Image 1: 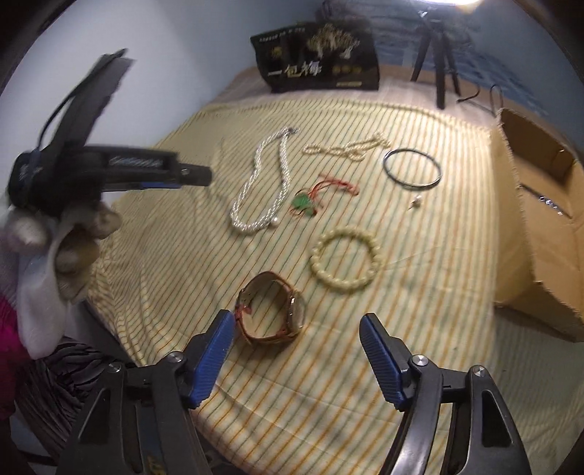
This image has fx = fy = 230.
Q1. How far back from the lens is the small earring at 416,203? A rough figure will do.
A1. Around 19 cm.

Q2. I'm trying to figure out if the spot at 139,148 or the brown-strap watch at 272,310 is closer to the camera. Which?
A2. The spot at 139,148, it seems.

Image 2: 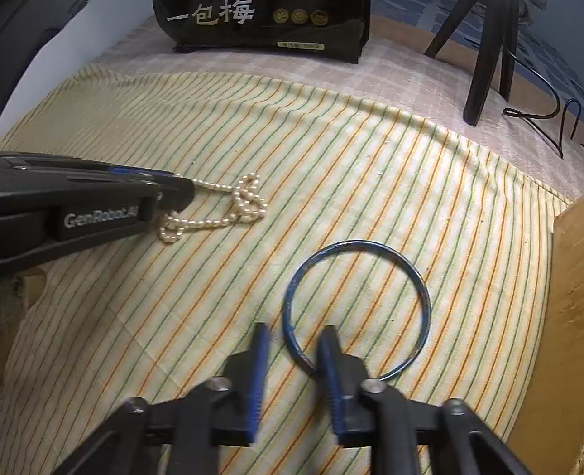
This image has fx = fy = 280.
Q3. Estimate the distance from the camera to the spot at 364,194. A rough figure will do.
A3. I'd say 15 cm.

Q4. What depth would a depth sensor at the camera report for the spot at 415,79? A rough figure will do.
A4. Its depth is about 22 cm.

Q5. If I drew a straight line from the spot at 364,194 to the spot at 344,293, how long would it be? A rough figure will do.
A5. I'd say 6 cm.

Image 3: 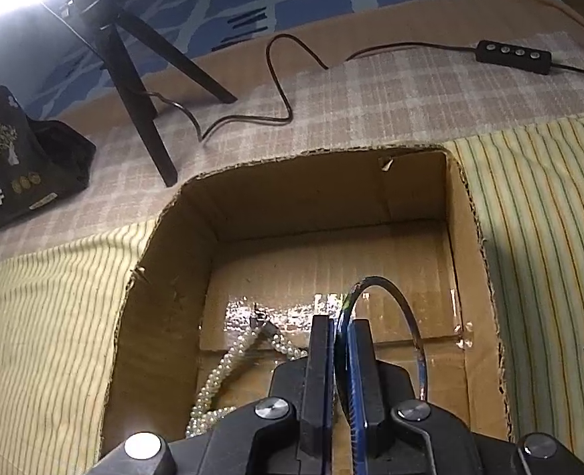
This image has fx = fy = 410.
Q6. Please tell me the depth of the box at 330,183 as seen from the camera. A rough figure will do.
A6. 23 cm, roughly.

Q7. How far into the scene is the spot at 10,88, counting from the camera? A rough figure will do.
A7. Maybe 72 cm.

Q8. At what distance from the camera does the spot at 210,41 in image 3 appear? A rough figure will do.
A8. I'd estimate 55 cm.

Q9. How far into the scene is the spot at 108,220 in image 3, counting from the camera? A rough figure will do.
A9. It's 36 cm away.

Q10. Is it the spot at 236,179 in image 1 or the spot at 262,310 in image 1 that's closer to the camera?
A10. The spot at 262,310 in image 1 is the nearer one.

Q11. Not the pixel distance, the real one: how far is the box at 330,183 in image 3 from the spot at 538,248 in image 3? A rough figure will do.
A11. 13 cm or so.

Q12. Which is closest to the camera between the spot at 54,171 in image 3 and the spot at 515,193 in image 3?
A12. The spot at 515,193 in image 3 is closer to the camera.

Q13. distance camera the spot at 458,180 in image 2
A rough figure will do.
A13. 16 cm, roughly.

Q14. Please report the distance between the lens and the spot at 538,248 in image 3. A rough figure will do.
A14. Close to 21 cm.

